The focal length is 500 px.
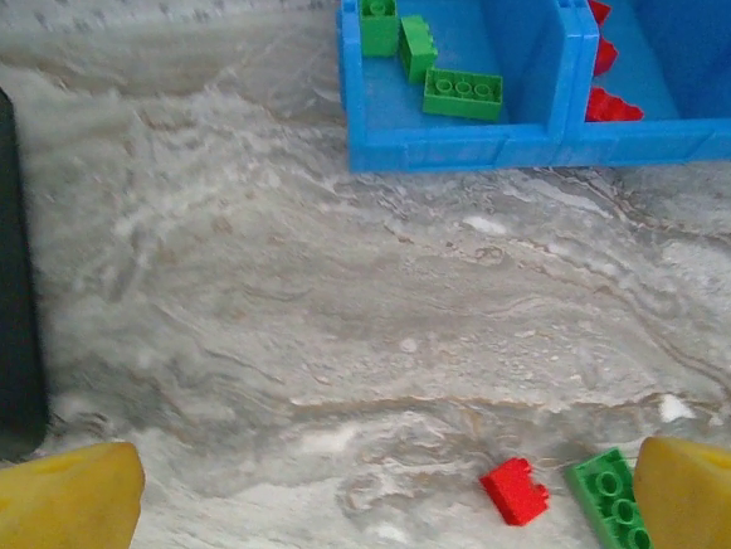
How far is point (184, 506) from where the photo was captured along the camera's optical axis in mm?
292

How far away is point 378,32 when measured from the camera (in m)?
0.426

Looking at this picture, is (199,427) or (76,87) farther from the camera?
(76,87)

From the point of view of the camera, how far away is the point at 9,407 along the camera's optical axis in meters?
0.265

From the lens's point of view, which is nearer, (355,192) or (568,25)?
(568,25)

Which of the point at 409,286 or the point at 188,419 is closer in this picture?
the point at 188,419

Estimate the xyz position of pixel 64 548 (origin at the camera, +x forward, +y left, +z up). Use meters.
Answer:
(0.073, 0.045, -0.041)

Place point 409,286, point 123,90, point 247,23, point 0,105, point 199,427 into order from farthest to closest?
point 247,23 > point 123,90 > point 0,105 > point 409,286 > point 199,427

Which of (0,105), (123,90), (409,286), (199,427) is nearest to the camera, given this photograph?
(199,427)

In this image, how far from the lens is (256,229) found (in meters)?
0.377

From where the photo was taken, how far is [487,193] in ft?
1.287

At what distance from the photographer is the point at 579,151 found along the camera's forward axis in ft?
1.184

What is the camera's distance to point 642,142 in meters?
0.356

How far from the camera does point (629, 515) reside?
0.271 meters

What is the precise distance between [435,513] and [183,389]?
17.8 centimetres

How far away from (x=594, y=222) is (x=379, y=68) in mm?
230

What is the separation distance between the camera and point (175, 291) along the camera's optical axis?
354 mm

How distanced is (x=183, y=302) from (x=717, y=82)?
44.3 cm

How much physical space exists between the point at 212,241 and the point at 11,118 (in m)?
0.196

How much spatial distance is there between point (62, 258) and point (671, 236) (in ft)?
1.511

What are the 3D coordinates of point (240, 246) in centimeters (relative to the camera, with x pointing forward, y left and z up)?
(37.0, 9.2, 2.1)

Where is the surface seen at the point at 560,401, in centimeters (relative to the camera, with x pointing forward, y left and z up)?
(31.9, -12.8, -8.3)

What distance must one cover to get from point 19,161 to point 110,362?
18.0 centimetres
